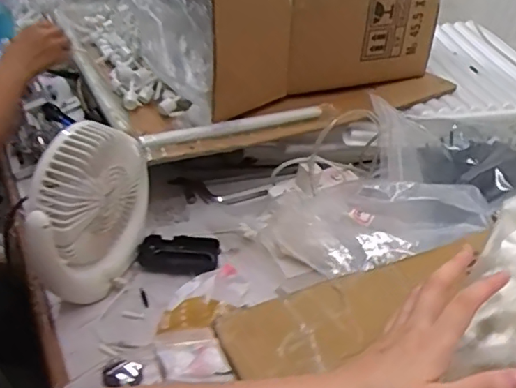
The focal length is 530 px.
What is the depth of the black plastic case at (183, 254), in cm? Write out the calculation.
Edge pixels: (138, 253), (218, 256)
True size ≈ 11.1 cm
Apparent size = √((218 − 138)² + (256 − 253)²) = 80 px
Distance from the camera = focal length × true size / apparent size = 530 × 11.1 / 80 = 73.5 cm
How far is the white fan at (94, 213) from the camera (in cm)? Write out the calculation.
Edge pixels: (107, 125), (64, 300)
True size ≈ 22.2 cm
Apparent size = √((107 − 64)² + (300 − 125)²) = 180 px
Distance from the camera = focal length × true size / apparent size = 530 × 22.2 / 180 = 65.4 cm
